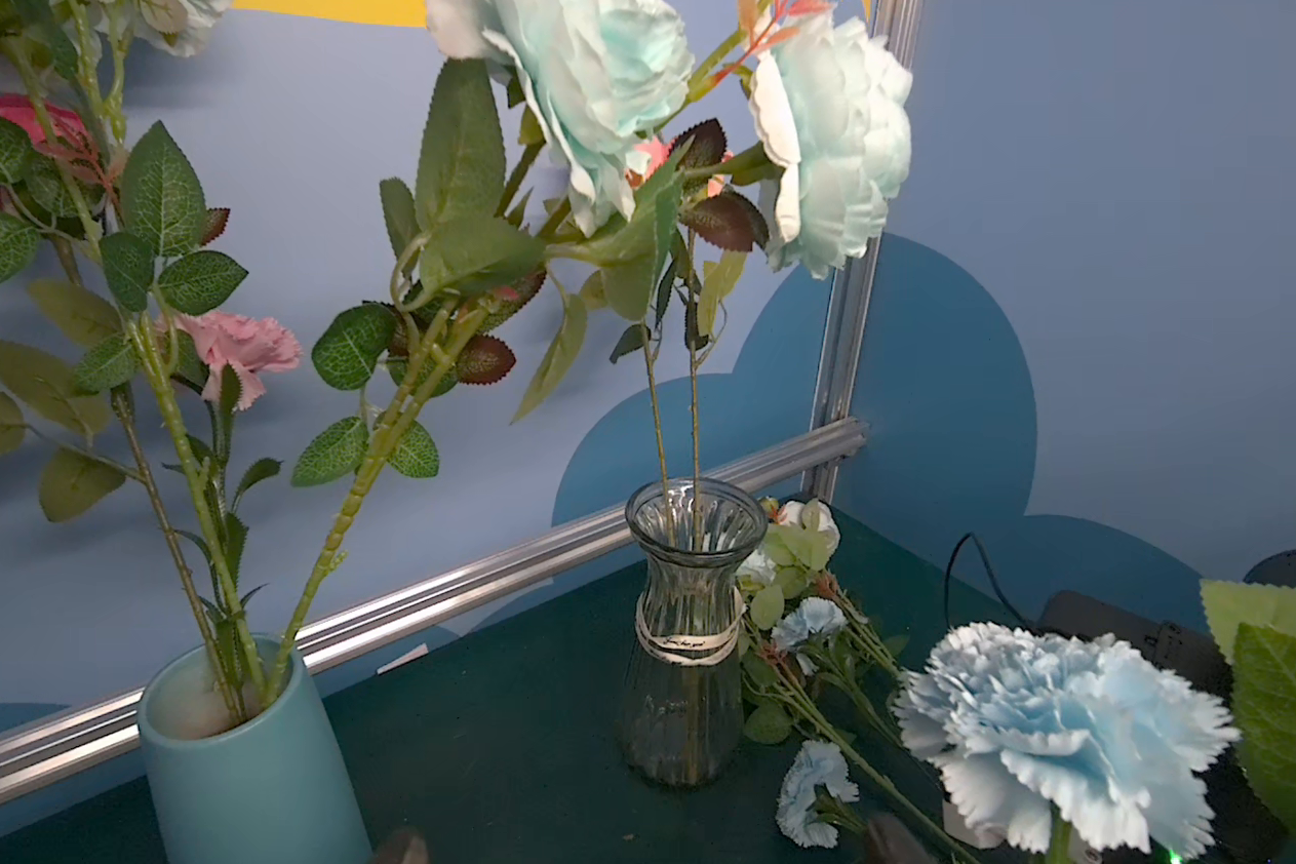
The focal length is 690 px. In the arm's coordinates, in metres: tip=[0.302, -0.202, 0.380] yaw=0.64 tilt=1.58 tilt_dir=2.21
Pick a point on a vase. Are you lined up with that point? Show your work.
Vase: at (261, 823)
Spot straight below the gripper: below the picture
Offset right in the picture ≈ -0.160 m
Offset up in the picture ≈ 0.138 m
Picture right, in the arm's axes = (cos(yaw), sin(yaw)) = (cos(0.64), sin(0.64)) = (0.802, 0.597)
Picture up, in the arm's axes = (-sin(yaw), cos(yaw)) = (-0.597, 0.802)
Move = offset right × picture right + offset up × picture up = -0.160 × (0.802, 0.597) + 0.138 × (-0.597, 0.802) = (-0.211, 0.015) m
New position = tip + move = (0.302, -0.202) + (-0.211, 0.015) = (0.091, -0.187) m
Length of the move = √((-0.211)² + 0.015²) = 0.212 m
Lined up (within 0.02 m)? 0.212 ≥ 0.02, so no
